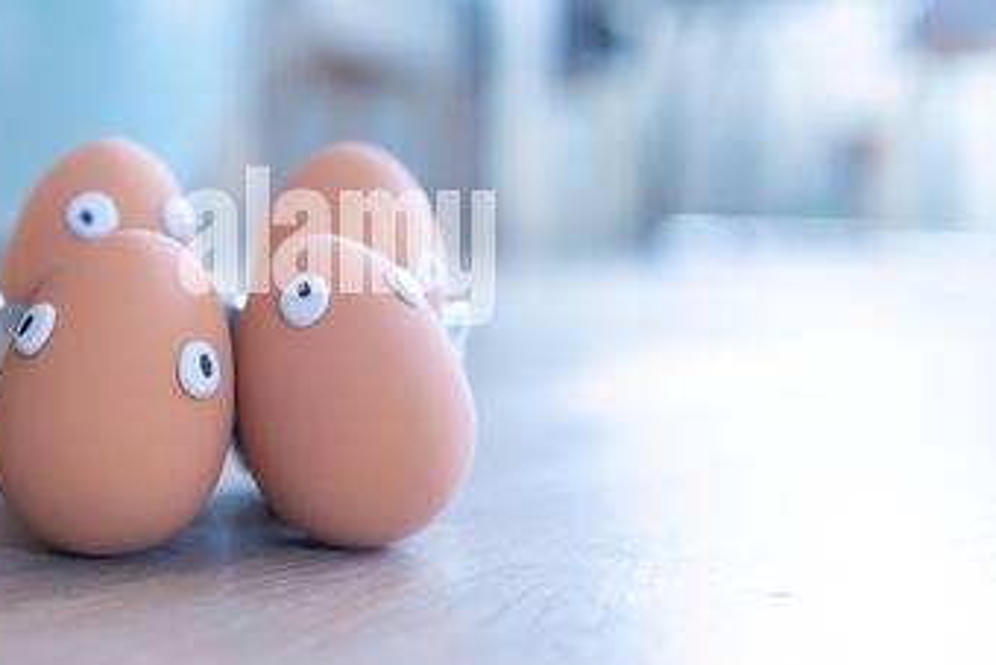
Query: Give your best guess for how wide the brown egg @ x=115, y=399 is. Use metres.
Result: 0.040
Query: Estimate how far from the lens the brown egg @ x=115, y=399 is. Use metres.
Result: 0.335
